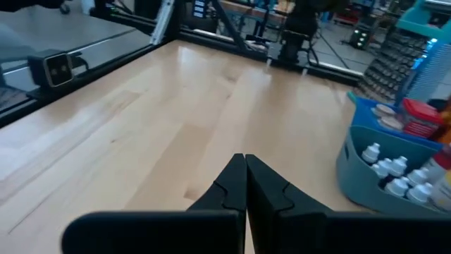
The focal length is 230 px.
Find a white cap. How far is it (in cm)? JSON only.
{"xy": [418, 193], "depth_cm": 25.8}
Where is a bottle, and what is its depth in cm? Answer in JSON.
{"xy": [370, 154], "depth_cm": 30.5}
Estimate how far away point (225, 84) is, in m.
0.497
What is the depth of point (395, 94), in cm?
48.3
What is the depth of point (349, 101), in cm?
55.9
